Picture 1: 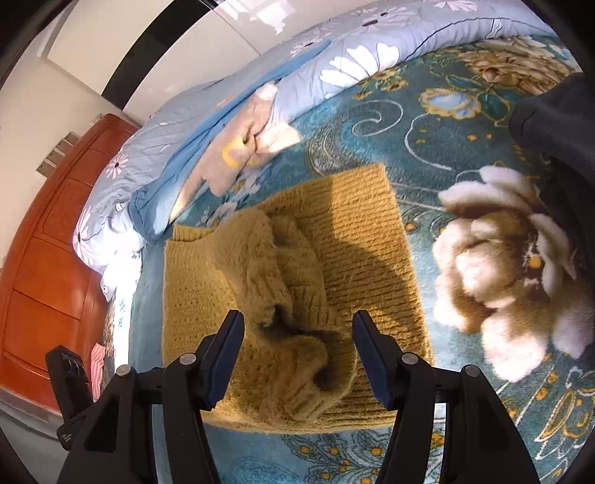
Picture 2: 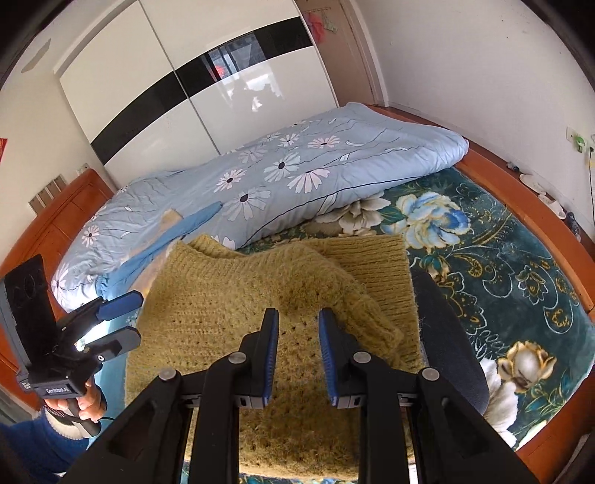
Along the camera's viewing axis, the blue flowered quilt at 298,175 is 63 cm out.
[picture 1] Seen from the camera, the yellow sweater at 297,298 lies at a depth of 14 cm.
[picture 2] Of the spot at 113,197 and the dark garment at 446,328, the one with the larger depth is the spot at 113,197.
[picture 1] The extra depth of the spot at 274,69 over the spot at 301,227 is 24 cm.
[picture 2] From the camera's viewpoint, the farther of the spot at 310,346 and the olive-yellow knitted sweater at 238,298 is the olive-yellow knitted sweater at 238,298.
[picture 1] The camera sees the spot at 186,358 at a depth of 7 cm.
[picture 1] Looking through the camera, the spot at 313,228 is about 18 cm away.
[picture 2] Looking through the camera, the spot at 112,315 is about 17 cm away.
